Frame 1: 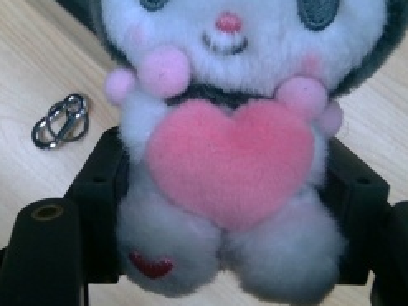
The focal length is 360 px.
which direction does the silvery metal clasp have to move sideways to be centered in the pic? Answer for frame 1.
Right
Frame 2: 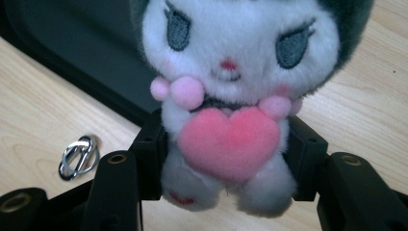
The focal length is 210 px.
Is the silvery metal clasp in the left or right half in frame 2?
Left
